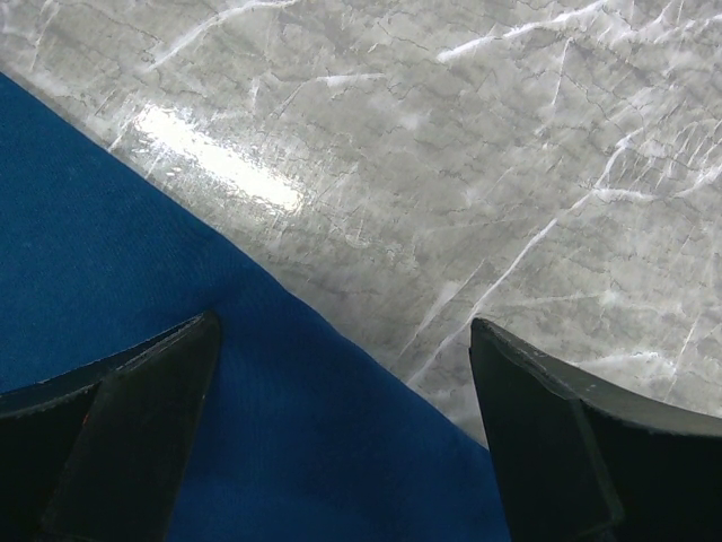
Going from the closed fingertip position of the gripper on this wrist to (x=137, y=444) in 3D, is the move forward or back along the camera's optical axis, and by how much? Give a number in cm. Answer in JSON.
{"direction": "back", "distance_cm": 5.3}

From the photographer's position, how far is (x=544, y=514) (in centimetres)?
8.8

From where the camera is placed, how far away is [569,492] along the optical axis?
7.7 centimetres

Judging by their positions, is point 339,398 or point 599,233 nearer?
point 339,398

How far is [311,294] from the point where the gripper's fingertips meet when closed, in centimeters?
1.9

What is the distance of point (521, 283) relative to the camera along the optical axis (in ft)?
0.580

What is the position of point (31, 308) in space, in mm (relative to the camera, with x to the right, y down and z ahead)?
(-105, 11, 140)

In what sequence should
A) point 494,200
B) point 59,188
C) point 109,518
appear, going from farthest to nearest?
point 494,200 > point 59,188 > point 109,518

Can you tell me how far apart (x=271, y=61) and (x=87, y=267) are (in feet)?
0.304

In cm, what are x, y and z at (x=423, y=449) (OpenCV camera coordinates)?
(2.4, 6.5, 16.4)

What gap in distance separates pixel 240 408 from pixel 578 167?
0.525ft

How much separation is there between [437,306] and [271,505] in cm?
9.3

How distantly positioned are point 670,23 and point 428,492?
21.5 cm

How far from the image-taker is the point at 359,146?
0.161 metres

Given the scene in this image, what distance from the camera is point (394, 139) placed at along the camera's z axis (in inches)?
6.43

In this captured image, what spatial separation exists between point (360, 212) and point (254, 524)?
11.6 centimetres

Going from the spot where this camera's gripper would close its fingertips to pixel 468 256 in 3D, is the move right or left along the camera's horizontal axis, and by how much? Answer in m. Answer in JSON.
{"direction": "right", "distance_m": 0.048}

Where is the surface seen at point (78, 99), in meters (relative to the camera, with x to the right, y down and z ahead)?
(-0.092, -0.057, 0.142)

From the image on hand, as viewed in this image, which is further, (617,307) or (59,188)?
(617,307)

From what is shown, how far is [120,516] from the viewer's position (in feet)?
0.298

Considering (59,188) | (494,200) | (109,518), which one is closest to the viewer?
(109,518)

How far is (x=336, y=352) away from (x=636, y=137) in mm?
153

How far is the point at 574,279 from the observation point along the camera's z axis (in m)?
0.182

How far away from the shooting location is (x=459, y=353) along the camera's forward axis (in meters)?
0.173

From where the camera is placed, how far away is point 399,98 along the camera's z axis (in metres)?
0.163

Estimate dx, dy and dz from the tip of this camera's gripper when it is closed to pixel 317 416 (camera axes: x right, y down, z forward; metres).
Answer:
(-0.009, 0.032, 0.006)

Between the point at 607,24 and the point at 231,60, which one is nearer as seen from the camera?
the point at 231,60
